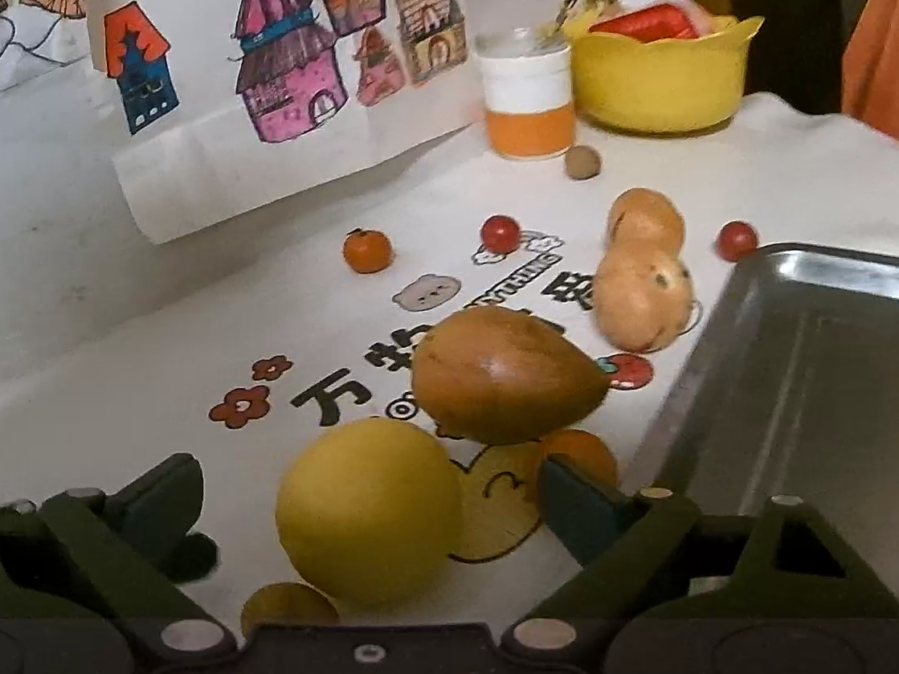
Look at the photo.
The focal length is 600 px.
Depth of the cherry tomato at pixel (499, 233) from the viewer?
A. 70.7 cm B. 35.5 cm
B
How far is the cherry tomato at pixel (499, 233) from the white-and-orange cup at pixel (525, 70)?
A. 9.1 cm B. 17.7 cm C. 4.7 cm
B
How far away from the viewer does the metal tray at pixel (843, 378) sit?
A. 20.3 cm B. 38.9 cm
A
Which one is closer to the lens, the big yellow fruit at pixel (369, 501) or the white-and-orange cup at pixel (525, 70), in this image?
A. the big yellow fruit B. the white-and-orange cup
A
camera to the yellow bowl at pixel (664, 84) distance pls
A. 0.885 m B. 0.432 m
B
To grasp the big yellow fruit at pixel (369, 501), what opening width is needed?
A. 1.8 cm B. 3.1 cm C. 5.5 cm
C
